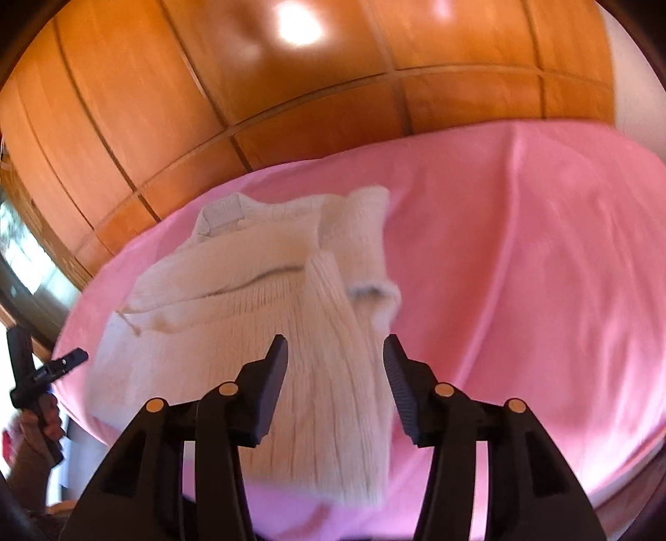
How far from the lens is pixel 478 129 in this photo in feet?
1.253

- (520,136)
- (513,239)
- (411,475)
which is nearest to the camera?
(411,475)

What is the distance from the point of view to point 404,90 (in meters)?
0.405

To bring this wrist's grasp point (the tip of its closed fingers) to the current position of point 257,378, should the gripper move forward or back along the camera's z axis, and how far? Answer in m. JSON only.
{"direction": "back", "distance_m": 0.043}

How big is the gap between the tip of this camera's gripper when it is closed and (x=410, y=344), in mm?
93

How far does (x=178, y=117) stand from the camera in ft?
1.450

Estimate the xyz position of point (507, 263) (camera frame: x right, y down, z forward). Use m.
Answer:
(0.170, -0.013, 0.202)

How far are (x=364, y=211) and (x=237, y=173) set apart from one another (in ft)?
1.478

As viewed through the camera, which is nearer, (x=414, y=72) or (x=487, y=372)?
(x=487, y=372)

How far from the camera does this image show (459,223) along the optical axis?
255 millimetres

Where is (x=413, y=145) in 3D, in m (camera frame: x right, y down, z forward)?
(0.152, -0.239, 0.404)

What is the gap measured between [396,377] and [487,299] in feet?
0.484

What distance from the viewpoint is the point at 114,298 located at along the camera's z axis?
481mm

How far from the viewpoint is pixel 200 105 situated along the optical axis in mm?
426

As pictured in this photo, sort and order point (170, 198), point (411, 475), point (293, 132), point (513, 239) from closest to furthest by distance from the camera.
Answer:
point (411, 475)
point (513, 239)
point (293, 132)
point (170, 198)

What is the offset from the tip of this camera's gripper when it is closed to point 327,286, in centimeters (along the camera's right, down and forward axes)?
(-0.3, -2.9, 6.8)

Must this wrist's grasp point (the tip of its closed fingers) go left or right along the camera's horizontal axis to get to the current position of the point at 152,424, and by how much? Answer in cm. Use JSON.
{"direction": "left", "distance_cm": 5.7}

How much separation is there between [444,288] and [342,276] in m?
0.094

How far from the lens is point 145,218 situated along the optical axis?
662mm

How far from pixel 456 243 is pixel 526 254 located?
7.7 centimetres

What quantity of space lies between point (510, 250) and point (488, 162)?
18.7 cm

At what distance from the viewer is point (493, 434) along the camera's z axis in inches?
2.37

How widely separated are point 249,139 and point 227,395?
57.3cm

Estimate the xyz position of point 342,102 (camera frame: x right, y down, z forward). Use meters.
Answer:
(0.026, -0.358, 0.437)

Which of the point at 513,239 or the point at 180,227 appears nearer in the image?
the point at 513,239

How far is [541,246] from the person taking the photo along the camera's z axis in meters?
0.198

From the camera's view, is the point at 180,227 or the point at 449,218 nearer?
the point at 449,218
